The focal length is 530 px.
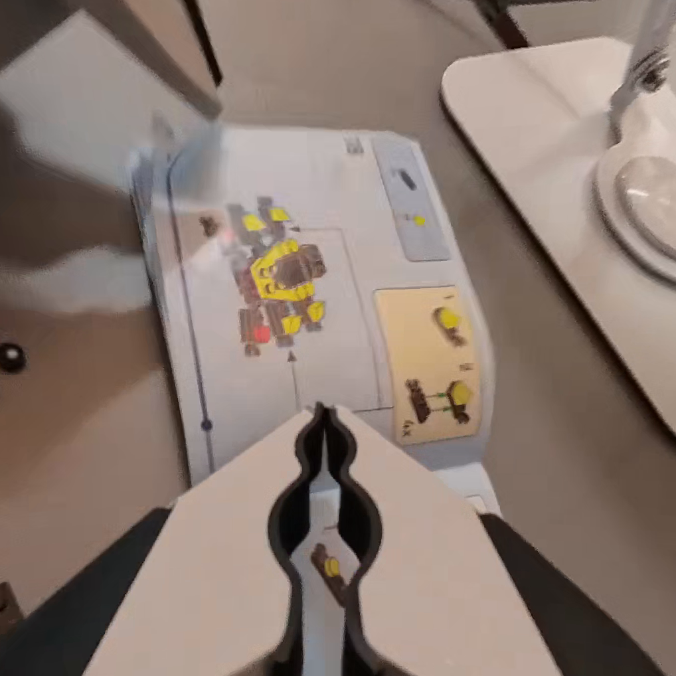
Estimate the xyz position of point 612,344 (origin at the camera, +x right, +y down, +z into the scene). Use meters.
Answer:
(0.119, 0.006, 0.241)

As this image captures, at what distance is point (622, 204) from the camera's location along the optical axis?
0.925 feet

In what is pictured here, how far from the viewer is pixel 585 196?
28.5cm

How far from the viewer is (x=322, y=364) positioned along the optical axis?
167mm

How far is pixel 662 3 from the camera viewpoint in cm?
27.4

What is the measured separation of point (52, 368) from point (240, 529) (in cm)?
10.4

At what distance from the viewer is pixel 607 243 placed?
27.2cm

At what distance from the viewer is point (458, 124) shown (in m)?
0.284

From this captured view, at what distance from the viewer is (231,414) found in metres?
0.155

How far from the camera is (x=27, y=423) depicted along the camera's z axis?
0.149m

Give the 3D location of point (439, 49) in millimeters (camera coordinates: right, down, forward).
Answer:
(50, -136, 308)

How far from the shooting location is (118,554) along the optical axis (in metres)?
0.079

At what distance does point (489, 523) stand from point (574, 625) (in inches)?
0.90

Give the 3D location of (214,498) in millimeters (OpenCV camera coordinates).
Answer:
(-23, 30, 93)
